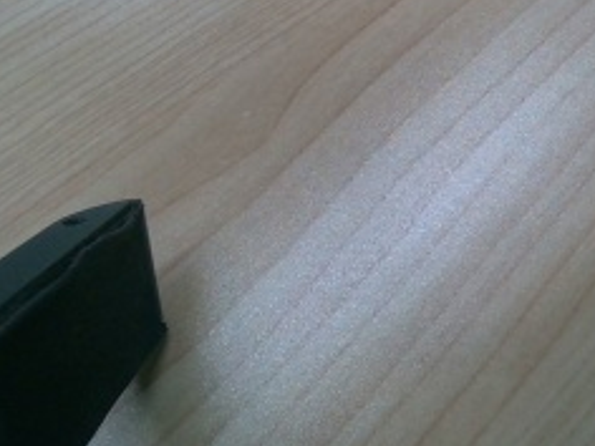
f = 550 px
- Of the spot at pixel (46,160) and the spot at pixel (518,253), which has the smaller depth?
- The spot at pixel (518,253)
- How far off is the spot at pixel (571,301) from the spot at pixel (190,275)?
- ~69 mm
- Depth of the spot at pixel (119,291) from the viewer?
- ~80 mm
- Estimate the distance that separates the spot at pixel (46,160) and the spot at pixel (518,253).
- ~94 mm
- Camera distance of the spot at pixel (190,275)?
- ~104 mm
